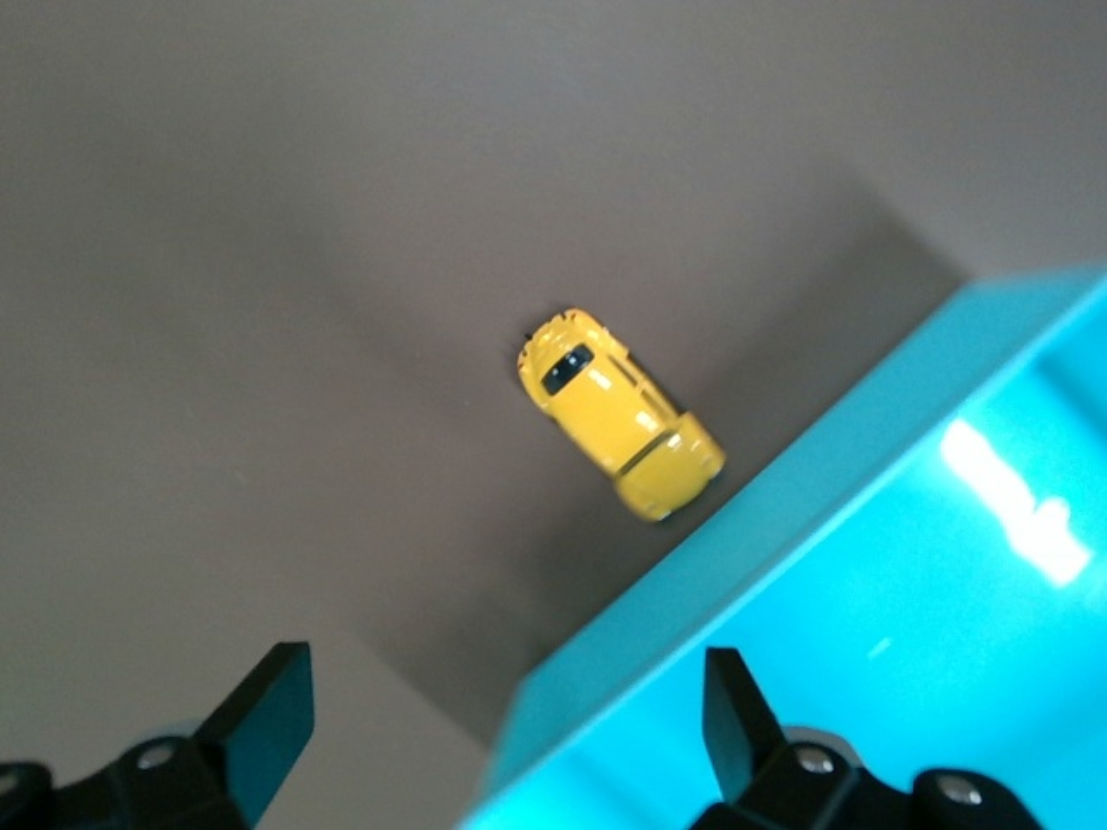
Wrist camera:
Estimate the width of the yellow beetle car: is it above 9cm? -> No
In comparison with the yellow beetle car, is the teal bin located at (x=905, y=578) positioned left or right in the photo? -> right
